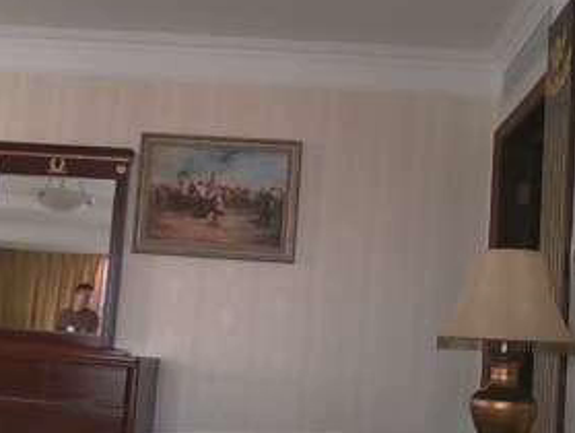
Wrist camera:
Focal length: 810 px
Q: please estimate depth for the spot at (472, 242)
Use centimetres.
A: approx. 386.7 centimetres
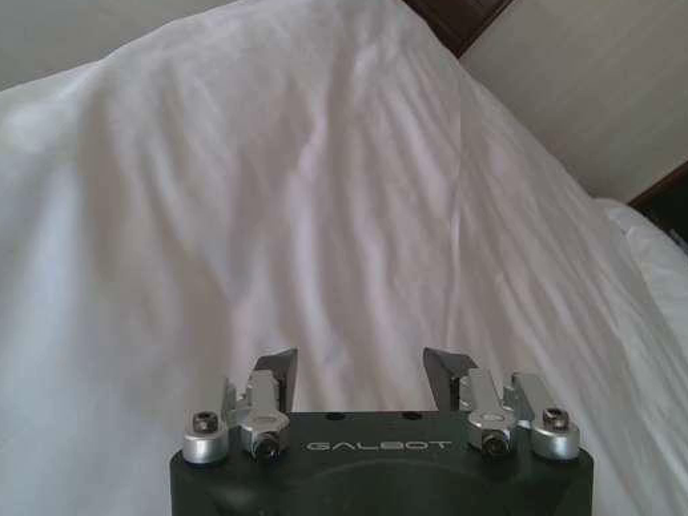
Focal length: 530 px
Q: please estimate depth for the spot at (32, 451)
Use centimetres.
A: approx. 20.6 centimetres
